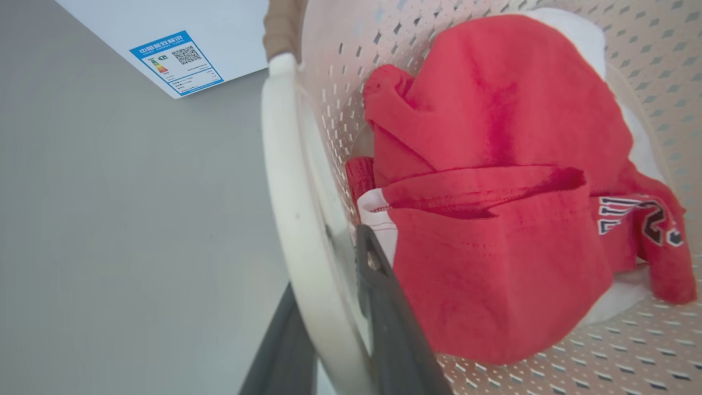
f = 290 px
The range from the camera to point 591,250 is 14.6 centimeters.
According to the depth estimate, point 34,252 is 24.1 centimeters from the camera.
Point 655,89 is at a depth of 19.5 centimeters.
